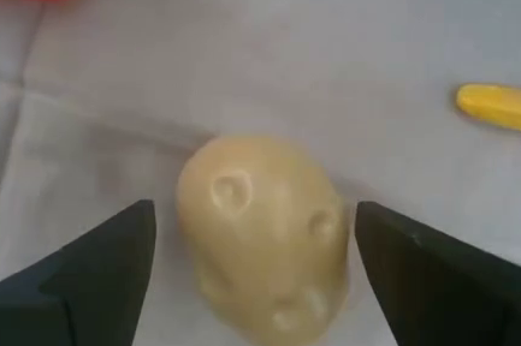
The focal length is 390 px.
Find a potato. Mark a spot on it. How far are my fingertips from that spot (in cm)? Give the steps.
Where the fingertips would meet: at (250, 229), depth ≈ 10.9 cm
Potato: at (267, 240), depth ≈ 9.5 cm
Forward = object depth - fingertip depth = 9.5 - 10.9 = -1.4 cm
Right of the fingertips ≈ 0.3 cm
Down from the fingertips ≈ 0.1 cm
Total distance = sqrt(forward^2 + right^2 + down^2) = sqrt((-1.4)^2 + 0.3^2 + 0.1^2) = 1.4 cm
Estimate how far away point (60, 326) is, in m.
0.063
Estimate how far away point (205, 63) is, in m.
0.111
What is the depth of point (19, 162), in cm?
10.8
